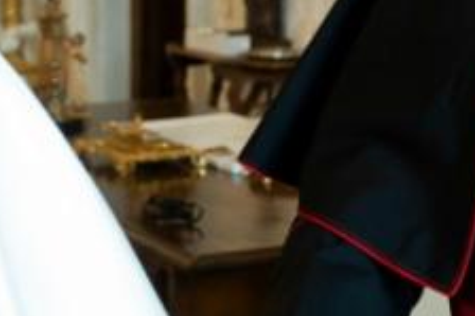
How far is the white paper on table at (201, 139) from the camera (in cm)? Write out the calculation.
Edges: (145, 122), (244, 146)
Physical span ≈ 30.4 cm
Span in pixels = √((244 − 145)² + (146 − 122)²) = 102 px
Focal length ≈ 1400 px
Depth = focal length × physical span / span in pixels = 1400 × 30.4 / 102 = 417.3 cm
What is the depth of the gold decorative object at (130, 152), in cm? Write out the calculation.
Edges: (76, 151), (199, 151)
Physical span ≈ 34.0 cm
Span in pixels = 199 − 76 = 123 px
Depth = focal length × physical span / span in pixels = 1400 × 34.0 / 123 = 387.0 cm
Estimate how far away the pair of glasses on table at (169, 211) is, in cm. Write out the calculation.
Edges: (142, 210), (203, 214)
Physical span ≈ 14.1 cm
Span in pixels = √((203 − 142)² + (214 − 210)²) = 61 px
Depth = focal length × physical span / span in pixels = 1400 × 14.1 / 61 = 323.6 cm
